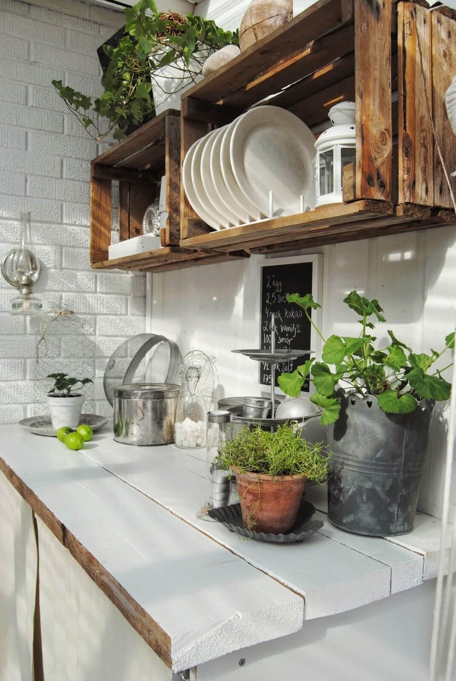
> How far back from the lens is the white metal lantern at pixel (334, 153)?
roughly 1.56 meters
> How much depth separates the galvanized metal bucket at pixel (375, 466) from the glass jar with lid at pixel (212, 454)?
roughly 0.25 meters
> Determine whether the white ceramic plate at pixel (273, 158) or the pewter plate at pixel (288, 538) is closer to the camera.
the pewter plate
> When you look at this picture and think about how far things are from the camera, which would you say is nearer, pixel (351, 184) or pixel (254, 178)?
pixel (351, 184)
